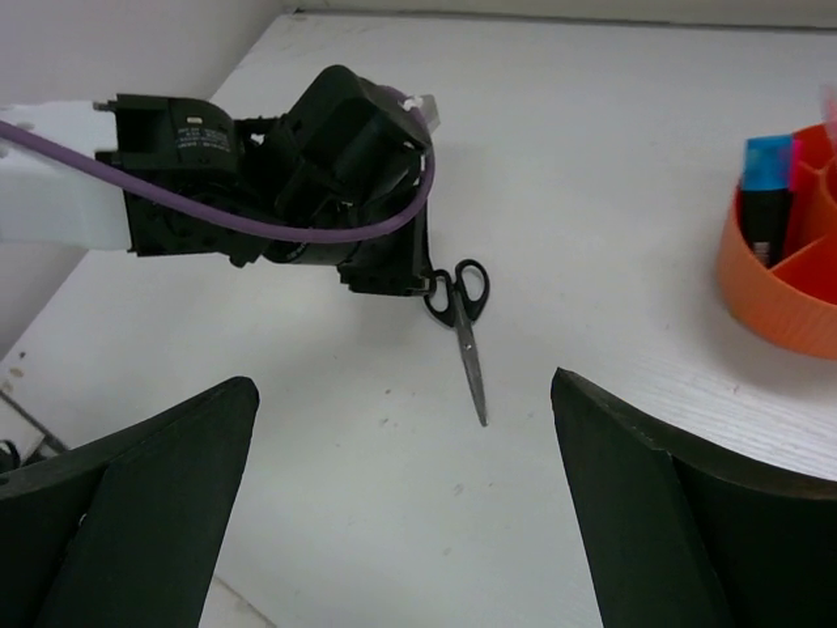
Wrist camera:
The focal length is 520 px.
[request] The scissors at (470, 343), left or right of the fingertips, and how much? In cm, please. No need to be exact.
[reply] 5 centimeters to the right
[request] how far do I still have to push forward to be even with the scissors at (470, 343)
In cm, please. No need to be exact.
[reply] About 20 centimeters
